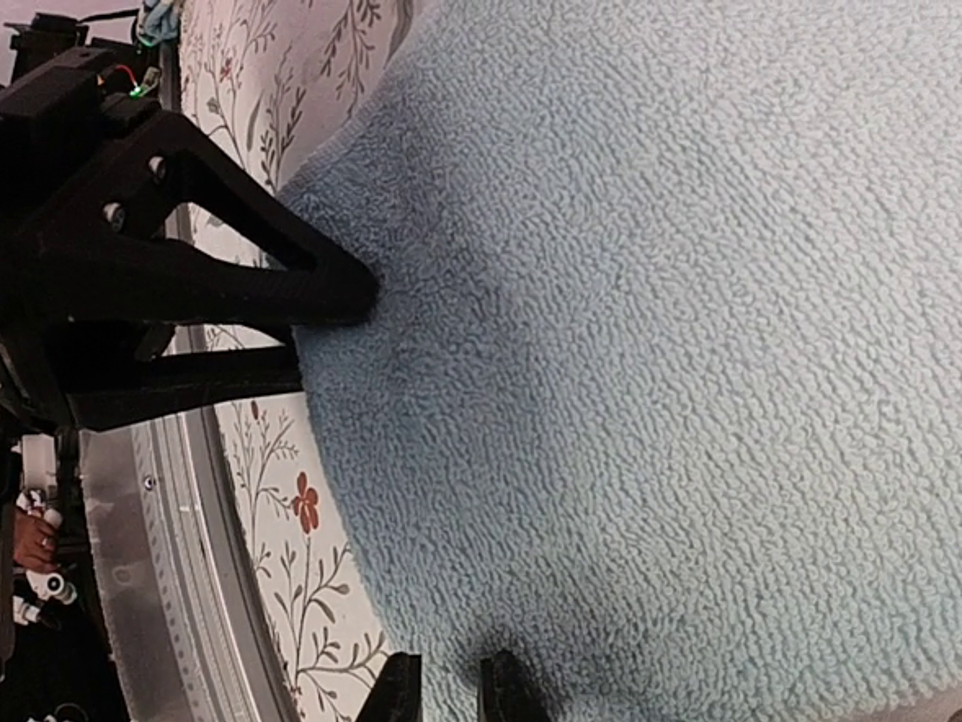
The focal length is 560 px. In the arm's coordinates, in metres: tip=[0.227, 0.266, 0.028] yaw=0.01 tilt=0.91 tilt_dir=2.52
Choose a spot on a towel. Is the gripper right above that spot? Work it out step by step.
Towel: at (637, 425)
Where the gripper would land: (485, 655)
Gap right in the image ~ 0.030 m
Gap up in the image ~ 0.045 m
Image right, in the arm's axes = (cos(yaw), sin(yaw)) = (cos(0.01), sin(0.01)) = (1.000, 0.010)
Image up, in the arm's axes = (-sin(yaw), cos(yaw)) = (-0.010, 1.000)
Move = gap right * image right + gap up * image up = 0.030 * (1.000, 0.010) + 0.045 * (-0.010, 1.000) = (0.030, 0.045) m
Goal = tip + move = (0.227, 0.266) + (0.030, 0.045) = (0.257, 0.311) m
Distance to move = sqrt(0.030**2 + 0.045**2) = 0.054 m
Lined up (within 0.02 m)? 0.054 >= 0.02, so no
